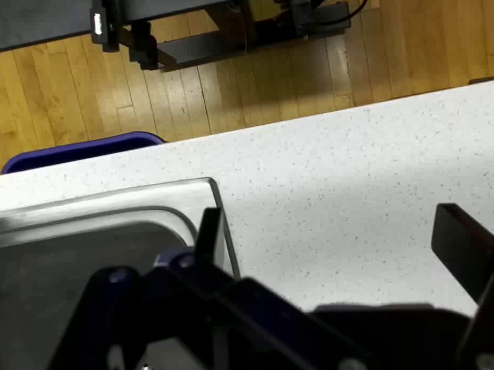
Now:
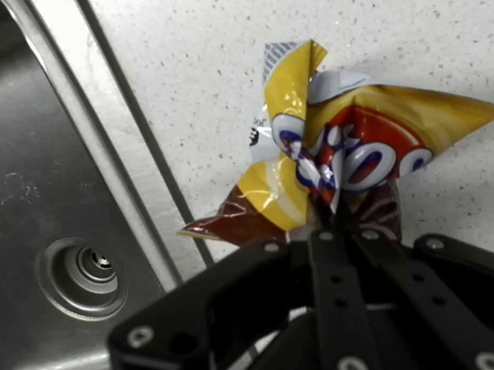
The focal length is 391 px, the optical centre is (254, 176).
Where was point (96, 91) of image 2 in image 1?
hidden
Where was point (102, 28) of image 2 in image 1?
[239, 272]
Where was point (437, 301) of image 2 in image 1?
on the gripper
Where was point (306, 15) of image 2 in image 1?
[353, 291]
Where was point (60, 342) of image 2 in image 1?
out of view
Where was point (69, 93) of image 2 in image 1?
hidden
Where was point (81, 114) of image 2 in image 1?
hidden
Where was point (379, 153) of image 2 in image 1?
out of view
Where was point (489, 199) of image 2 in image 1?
out of view
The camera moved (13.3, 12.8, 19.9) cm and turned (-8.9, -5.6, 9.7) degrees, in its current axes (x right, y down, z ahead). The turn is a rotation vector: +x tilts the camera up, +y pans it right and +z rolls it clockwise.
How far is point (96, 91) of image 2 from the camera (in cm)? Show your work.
Match in image 1: hidden, so can't triangulate
Depth by eye ~ 25.3 cm
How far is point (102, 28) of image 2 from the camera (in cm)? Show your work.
Match in image 1: (239, 272)
Lens distortion: small
Corrected for the turn = (239, 272) rotated by (8.9, 5.6, -9.7) degrees = (288, 208)
Disparity in x = 288 - 102 = 186 px
Pixels from centre = 288 - 254 = 34 px
Depth = (focal length * move right - pixels from centre * move ahead) / disparity = (391 * 13.3 - 34 * 19.9) / 186 = (5200.3 - 676.6) / 186 = 4523.7 / 186 = 24.3 cm
